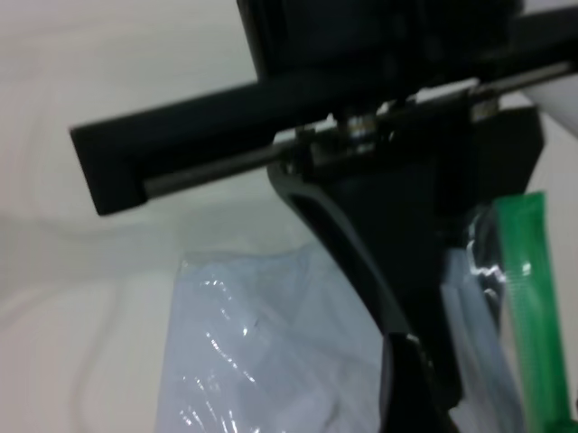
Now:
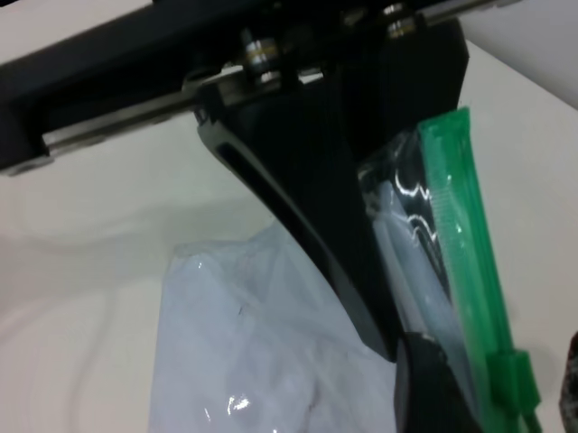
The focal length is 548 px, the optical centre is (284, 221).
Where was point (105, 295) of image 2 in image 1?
[112, 287]
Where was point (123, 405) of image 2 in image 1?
[126, 401]
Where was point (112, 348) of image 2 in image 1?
[118, 342]
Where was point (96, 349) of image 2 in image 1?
[101, 342]
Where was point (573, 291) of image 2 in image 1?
[573, 328]
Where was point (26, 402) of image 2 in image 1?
[28, 389]
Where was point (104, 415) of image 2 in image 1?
[107, 409]
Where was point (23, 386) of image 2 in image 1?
[25, 372]
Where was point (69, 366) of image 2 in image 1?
[73, 356]
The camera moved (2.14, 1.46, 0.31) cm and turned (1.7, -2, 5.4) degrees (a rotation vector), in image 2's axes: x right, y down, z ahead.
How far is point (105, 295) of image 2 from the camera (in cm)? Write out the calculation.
Same point in image 1: (112, 287)
Lens distortion: small
With the camera's turn undone = (112, 287) rotated by (-1.7, 2, -5.4) degrees = (140, 318)
Parallax in x = 140 - 105 = 35 px
Pixels from centre = 140 - 284 = -144 px
Depth = (focal length * move right - pixels from centre * move ahead) / parallax = (548 * 2.14 - (-144) * 0.31) / 35 = (1172.72 - (-44.64)) / 35 = 1217.36 / 35 = 34.8 cm
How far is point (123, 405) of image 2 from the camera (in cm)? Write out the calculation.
Same point in image 1: (126, 401)
Lens distortion: small
With the camera's turn undone = (126, 401) rotated by (-1.7, 2, -5.4) degrees = (163, 431)
Parallax in x = 163 - 123 = 40 px
Pixels from centre = 163 - 284 = -121 px
Depth = (focal length * move right - pixels from centre * move ahead) / parallax = (548 * 2.14 - (-121) * 0.31) / 40 = (1172.72 - (-37.51)) / 40 = 1210.23 / 40 = 30.3 cm
